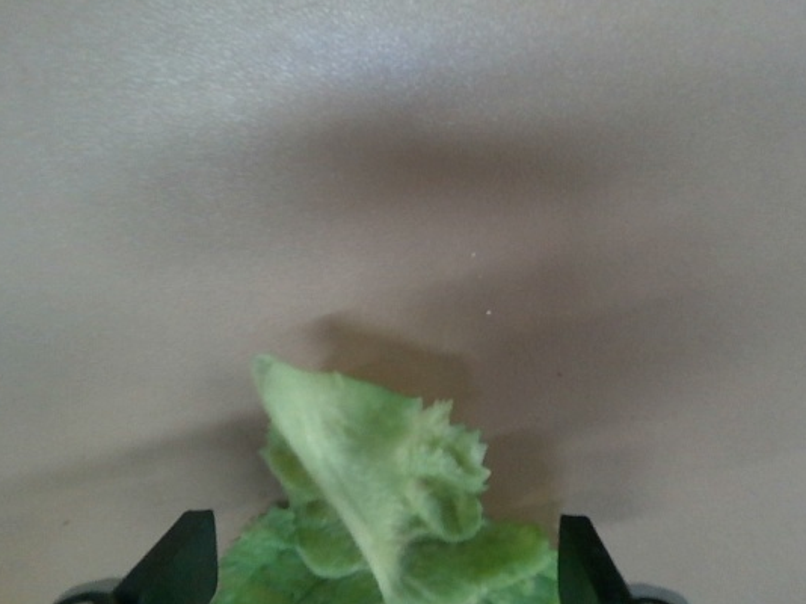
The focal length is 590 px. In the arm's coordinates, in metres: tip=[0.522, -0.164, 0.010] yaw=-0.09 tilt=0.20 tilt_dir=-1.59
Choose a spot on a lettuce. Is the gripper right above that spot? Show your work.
Lettuce: at (382, 556)
Going straight down, the gripper lands at: (392, 529)
Offset right in the picture ≈ -0.003 m
Offset up in the picture ≈ -0.004 m
Picture right, in the arm's axes = (cos(yaw), sin(yaw)) = (cos(-0.09), sin(-0.09)) = (0.996, -0.090)
Picture up, in the arm's axes = (-sin(yaw), cos(yaw)) = (0.090, 0.996)
Move = offset right * picture right + offset up * picture up = -0.003 * (0.996, -0.090) + (-0.004) * (0.090, 0.996) = (-0.003, -0.004) m
New position = tip + move = (0.522, -0.164) + (-0.003, -0.004) = (0.519, -0.168) m
Length of the move = sqrt((-0.003)^2 + (-0.004)^2) = 0.005 m
Lined up (within 0.02 m)? 0.005 < 0.02, so yes
